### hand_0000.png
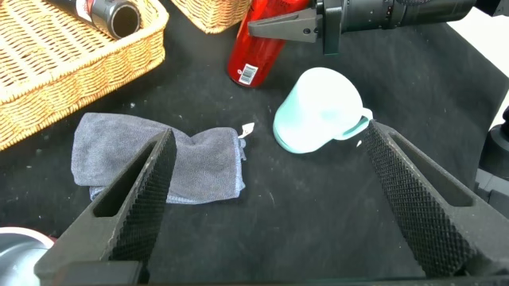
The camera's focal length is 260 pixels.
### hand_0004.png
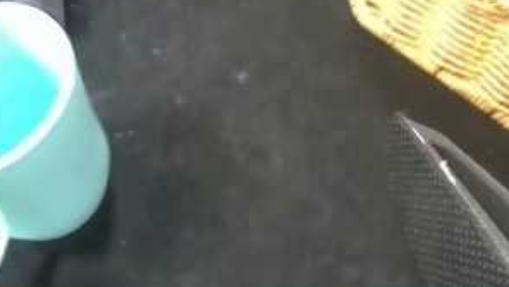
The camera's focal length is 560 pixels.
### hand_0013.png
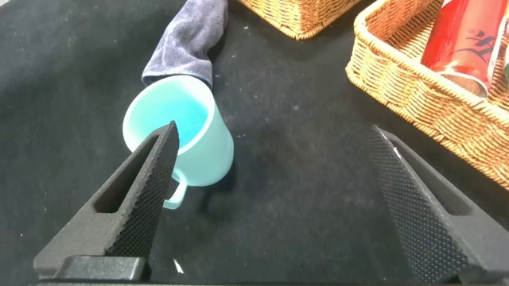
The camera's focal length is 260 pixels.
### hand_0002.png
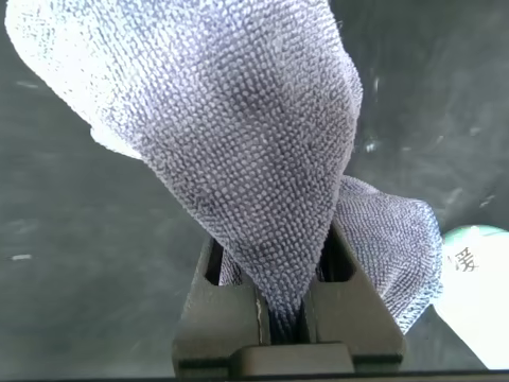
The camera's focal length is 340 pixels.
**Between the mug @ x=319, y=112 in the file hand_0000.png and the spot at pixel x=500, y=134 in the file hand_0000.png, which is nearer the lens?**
I'd say the mug @ x=319, y=112 in the file hand_0000.png.

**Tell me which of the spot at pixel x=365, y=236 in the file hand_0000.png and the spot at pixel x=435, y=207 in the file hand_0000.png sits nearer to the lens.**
The nearer one is the spot at pixel x=435, y=207 in the file hand_0000.png.

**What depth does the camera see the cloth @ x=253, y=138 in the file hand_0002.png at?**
The depth is 71 millimeters.

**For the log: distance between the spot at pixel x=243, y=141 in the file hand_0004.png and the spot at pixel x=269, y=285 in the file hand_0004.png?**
About 74 millimeters.

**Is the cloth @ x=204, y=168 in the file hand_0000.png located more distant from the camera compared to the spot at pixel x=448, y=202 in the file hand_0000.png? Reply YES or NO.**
YES

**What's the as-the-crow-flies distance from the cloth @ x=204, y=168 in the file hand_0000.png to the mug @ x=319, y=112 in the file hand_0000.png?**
It's about 135 millimeters.

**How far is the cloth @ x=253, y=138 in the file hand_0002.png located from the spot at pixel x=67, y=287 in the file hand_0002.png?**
~166 millimeters

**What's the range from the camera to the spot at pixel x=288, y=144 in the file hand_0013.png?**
About 281 millimeters from the camera.

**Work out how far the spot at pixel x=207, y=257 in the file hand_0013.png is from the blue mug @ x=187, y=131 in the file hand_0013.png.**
127 millimeters

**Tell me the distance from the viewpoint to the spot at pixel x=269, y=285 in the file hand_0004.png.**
It's about 256 millimeters away.

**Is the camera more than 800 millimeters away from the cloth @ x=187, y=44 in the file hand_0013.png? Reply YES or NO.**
NO

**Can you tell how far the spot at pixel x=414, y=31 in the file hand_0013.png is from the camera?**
About 310 millimeters.

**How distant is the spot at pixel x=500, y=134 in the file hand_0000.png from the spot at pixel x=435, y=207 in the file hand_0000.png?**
I'd say 552 millimeters.

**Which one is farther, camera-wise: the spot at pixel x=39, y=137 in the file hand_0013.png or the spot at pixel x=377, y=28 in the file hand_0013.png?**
It's the spot at pixel x=39, y=137 in the file hand_0013.png.

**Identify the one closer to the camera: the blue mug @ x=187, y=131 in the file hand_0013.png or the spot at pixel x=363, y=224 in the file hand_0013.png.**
That's the spot at pixel x=363, y=224 in the file hand_0013.png.

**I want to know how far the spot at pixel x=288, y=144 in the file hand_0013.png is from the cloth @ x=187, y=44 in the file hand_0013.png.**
Just about 183 millimeters.

